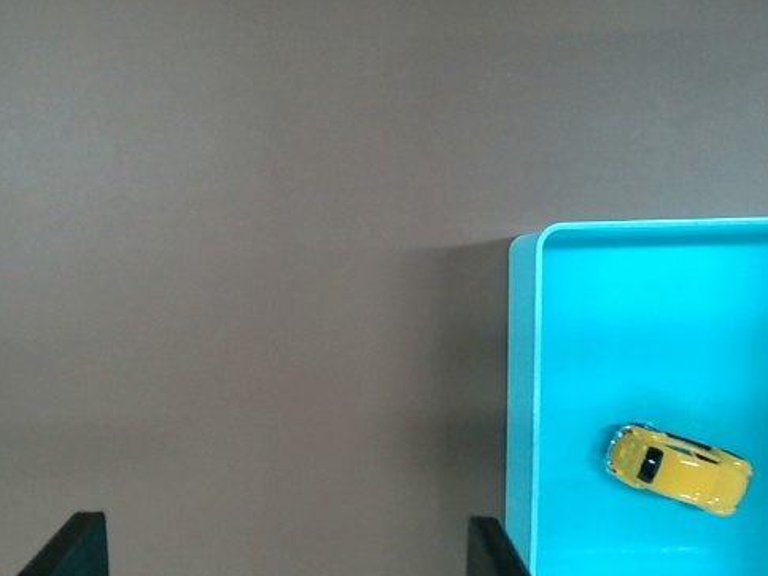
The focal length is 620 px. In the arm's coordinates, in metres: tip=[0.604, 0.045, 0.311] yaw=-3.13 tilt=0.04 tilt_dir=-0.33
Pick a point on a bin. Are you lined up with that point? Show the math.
Bin: pixel (522, 400)
Going straight down, the gripper lands at: (330, 342)
Error right in the picture ~ 0.128 m
Error up in the picture ~ -0.028 m
Picture right, in the arm's axes = (cos(yaw), sin(yaw)) = (cos(-3.13), sin(-3.13)) = (-1.000, -0.012)
Picture up, in the arm's axes = (-sin(yaw), cos(yaw)) = (0.012, -1.000)
Move = error right * picture right + error up * picture up = 0.128 * (-1.000, -0.012) + (-0.028) * (0.012, -1.000) = (-0.128, 0.026) m
Goal = tip + move = (0.604, 0.045) + (-0.128, 0.026) = (0.476, 0.071) m
Length of the move = sqrt((-0.128)**2 + 0.026**2) = 0.131 m
Lined up (within 0.02 m)? 0.131 >= 0.02, so no
